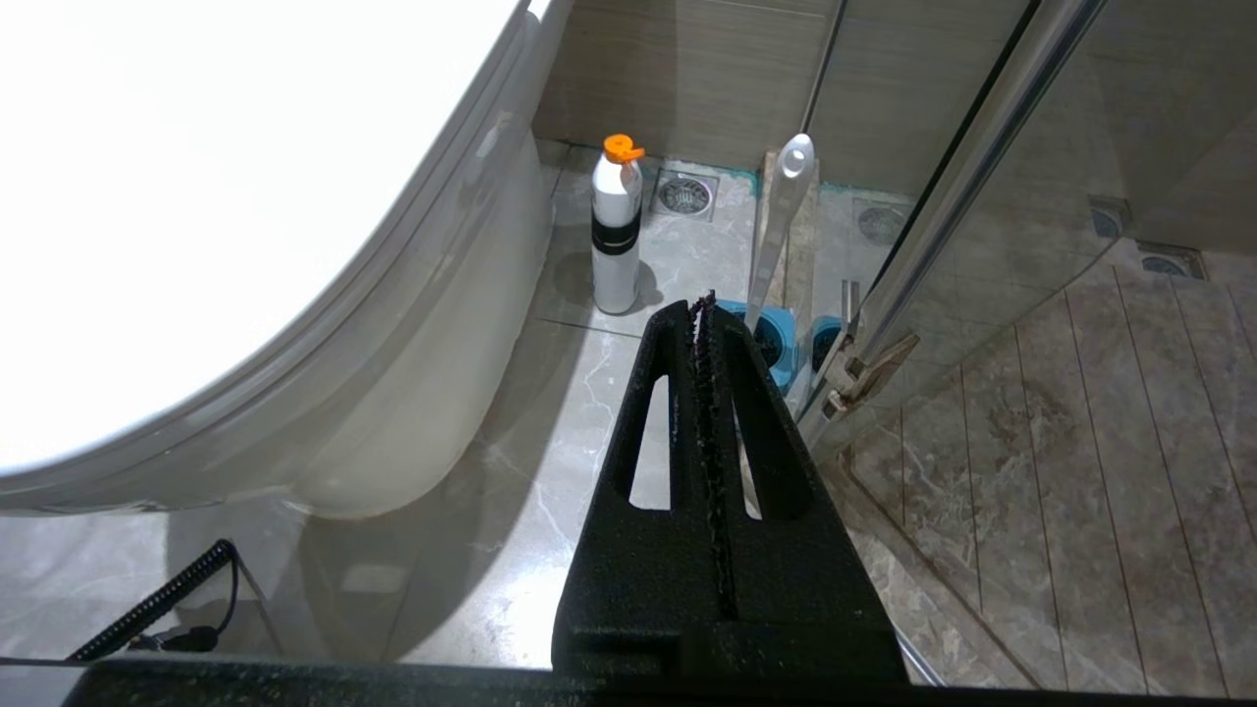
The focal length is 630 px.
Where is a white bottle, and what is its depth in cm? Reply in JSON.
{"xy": [617, 173], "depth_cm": 63.0}
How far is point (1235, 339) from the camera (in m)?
0.804
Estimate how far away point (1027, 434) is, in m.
0.706
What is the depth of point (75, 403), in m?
0.300
